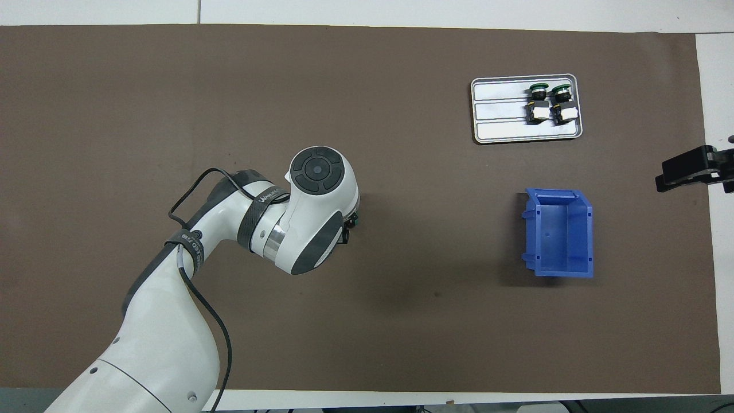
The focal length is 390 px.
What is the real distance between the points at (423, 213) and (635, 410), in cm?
143.1
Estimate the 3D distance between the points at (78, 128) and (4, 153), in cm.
16.5
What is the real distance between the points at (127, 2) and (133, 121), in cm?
27.6
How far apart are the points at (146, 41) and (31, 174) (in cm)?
38.4
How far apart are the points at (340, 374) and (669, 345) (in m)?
0.694
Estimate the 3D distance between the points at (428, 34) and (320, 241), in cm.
60.0
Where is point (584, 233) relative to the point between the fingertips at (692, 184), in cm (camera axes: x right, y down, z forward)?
1.2, 8.2, 27.7
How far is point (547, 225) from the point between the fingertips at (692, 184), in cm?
33.4
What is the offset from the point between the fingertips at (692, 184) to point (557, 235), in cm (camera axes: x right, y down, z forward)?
-1.7, 9.0, 32.9
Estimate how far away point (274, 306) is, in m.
0.836
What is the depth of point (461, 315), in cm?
83.7
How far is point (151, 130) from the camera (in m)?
0.862
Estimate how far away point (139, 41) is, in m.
0.882
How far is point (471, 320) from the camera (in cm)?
83.5
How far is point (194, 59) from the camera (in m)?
0.878
